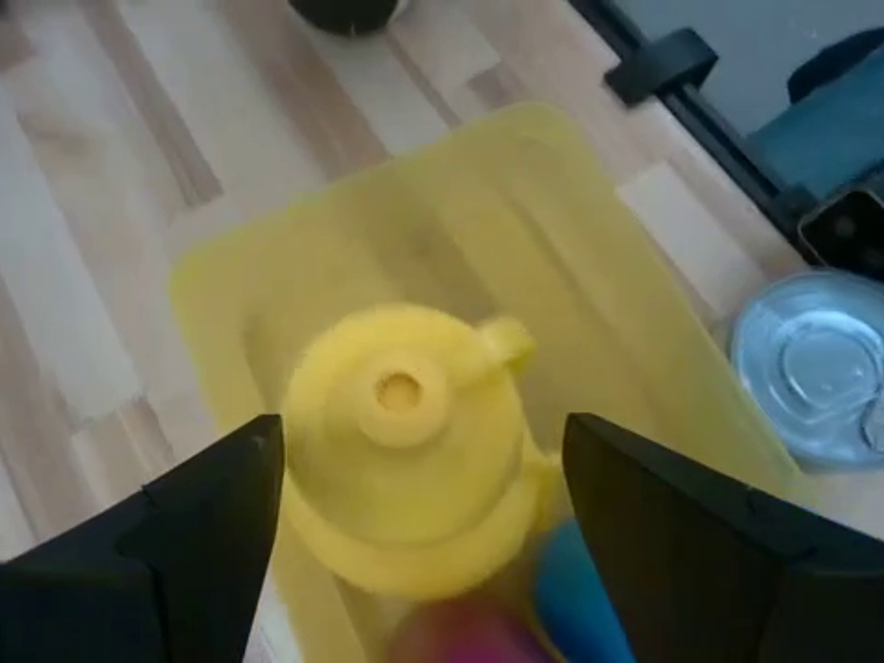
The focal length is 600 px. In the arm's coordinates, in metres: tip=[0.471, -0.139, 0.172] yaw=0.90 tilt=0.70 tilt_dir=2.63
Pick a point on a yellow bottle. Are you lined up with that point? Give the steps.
Yellow bottle: at (404, 442)
Spot straight below the gripper: (434, 440)
Gap right in the picture ≈ -0.006 m
Gap up in the picture ≈ -0.001 m
Picture right, in the arm's axes = (cos(yaw), sin(yaw)) = (cos(0.90), sin(0.90)) = (0.622, 0.783)
Picture up, in the arm's axes = (-sin(yaw), cos(yaw)) = (-0.783, 0.622)
Move = gap right · picture right + gap up · picture up = -0.006 · (0.622, 0.783) + (-0.001) · (-0.783, 0.622) = (-0.003, -0.005) m
Target = tip + move = (0.471, -0.139) + (-0.003, -0.005) = (0.468, -0.144) m
Length of the move = √((-0.003)² + (-0.005)²) = 0.006 m
Lined up (within 0.02 m)? 0.006 < 0.02, so yes
